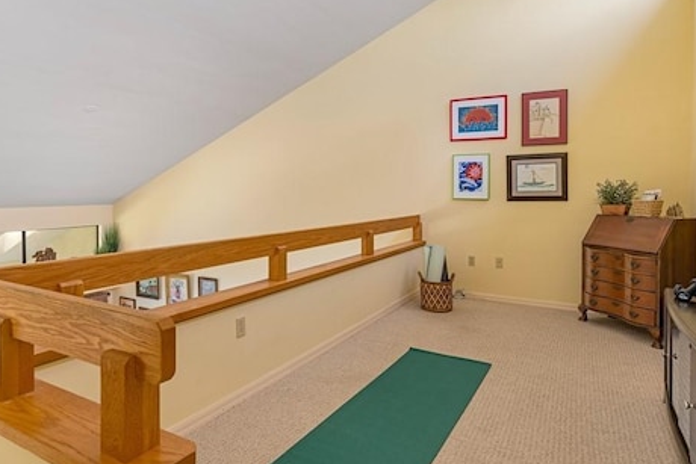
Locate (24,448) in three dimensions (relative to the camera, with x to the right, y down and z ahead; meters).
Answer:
(-0.77, 0.51, 1.06)

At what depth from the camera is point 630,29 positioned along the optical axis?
3.92 m

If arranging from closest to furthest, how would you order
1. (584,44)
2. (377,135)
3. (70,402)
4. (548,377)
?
(70,402), (548,377), (584,44), (377,135)

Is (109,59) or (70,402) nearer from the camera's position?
(70,402)

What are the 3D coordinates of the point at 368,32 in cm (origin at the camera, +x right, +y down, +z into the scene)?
(23, -227, 493)

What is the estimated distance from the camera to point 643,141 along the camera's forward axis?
12.9 ft

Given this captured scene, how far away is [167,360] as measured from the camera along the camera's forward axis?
2.84 feet

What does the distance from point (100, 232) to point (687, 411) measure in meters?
7.96

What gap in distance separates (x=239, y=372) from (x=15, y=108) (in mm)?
3489

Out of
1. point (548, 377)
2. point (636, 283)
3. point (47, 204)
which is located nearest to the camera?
point (548, 377)

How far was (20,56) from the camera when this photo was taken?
3.42 meters

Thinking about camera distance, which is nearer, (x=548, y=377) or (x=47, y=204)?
(x=548, y=377)

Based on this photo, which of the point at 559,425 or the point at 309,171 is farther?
the point at 309,171

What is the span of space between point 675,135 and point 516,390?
2825mm

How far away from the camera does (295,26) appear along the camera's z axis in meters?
4.38

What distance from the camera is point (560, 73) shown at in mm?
4217

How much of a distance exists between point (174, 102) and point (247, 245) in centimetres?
315

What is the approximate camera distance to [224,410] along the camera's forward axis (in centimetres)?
239

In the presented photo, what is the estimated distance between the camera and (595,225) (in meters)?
3.83

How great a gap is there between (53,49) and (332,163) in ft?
9.84

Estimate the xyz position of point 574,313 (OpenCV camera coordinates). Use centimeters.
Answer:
(211, 76, 417)

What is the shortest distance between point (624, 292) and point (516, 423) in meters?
1.85

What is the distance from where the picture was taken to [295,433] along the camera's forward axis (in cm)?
219
